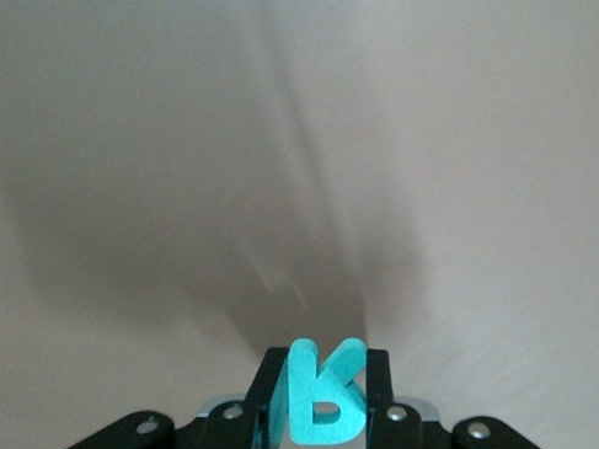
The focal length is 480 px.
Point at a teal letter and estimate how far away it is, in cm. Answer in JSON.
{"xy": [313, 384], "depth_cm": 13.9}
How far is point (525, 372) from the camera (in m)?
0.17
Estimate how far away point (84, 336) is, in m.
0.17
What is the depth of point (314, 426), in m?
0.14
